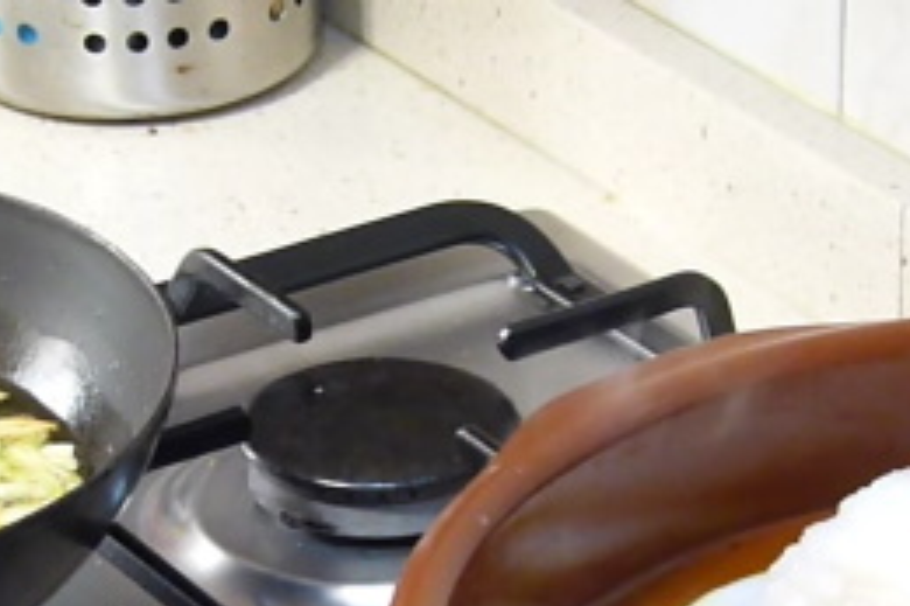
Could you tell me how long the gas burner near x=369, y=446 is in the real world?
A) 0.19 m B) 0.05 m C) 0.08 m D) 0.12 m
C
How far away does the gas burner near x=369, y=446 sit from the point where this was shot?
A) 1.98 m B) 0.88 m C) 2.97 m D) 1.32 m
D
